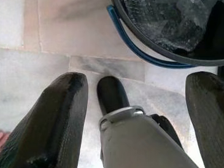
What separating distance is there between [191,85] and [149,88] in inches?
21.37

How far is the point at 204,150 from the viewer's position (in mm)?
87

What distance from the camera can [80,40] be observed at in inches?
25.08

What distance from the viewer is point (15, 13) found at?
0.637 meters

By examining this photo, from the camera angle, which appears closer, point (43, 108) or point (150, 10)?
point (43, 108)

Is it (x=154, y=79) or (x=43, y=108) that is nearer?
(x=43, y=108)

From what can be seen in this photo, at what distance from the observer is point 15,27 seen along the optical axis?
0.640 meters

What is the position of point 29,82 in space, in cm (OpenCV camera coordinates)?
(-21.2, -0.5, 64.8)

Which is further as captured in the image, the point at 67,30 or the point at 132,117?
the point at 67,30

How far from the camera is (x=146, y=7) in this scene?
23.21 inches

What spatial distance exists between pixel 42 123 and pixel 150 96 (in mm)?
588

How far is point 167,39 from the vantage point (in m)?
0.580

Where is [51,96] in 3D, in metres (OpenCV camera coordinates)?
(-0.018, 0.004, 0.076)

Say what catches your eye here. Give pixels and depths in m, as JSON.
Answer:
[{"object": "blue handle", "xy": [131, 48], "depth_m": 0.402}]

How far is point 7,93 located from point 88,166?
28.1cm

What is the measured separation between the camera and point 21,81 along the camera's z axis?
2.126 feet

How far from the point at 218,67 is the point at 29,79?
1.592 feet

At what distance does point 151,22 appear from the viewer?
598 mm
